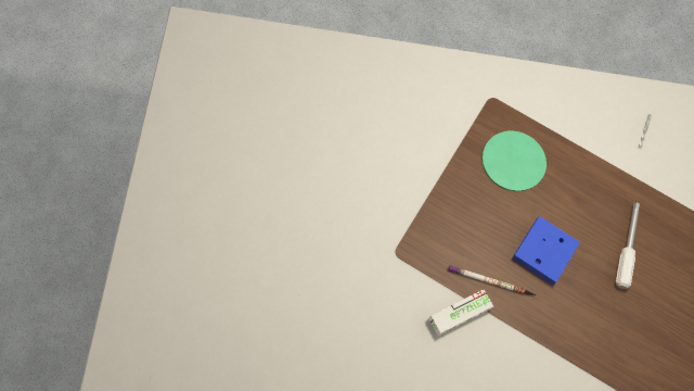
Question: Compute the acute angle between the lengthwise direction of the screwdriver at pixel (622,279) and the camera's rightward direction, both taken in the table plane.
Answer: 73 degrees

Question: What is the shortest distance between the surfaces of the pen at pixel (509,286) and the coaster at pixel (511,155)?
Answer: 13.5 centimetres

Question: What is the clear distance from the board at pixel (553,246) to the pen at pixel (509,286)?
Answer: 2.6 centimetres

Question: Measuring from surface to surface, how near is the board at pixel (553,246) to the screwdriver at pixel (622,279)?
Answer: 5.9 centimetres

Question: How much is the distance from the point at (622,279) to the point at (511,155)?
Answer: 22.9 centimetres

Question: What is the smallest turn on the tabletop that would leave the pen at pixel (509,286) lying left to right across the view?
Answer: 17 degrees

